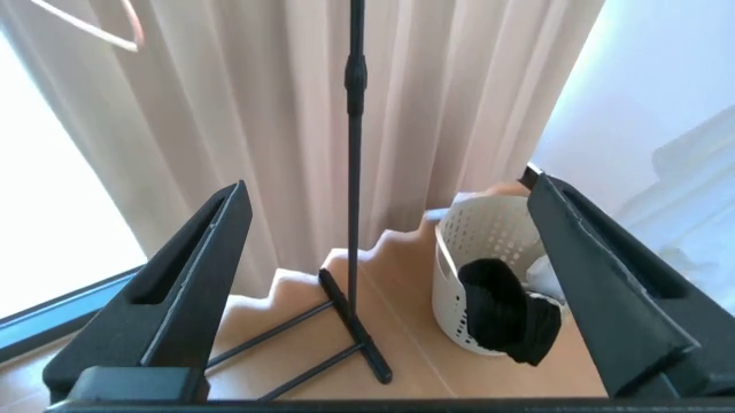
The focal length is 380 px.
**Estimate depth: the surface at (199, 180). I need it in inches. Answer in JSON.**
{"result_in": 31.2}

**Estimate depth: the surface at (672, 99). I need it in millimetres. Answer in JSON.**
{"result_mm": 1039}

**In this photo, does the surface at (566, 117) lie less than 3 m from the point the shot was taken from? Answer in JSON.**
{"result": true}

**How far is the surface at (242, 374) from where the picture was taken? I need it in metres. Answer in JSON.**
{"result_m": 1.046}

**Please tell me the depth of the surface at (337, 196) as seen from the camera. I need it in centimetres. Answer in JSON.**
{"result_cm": 112.5}

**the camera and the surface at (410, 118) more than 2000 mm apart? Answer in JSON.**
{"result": false}

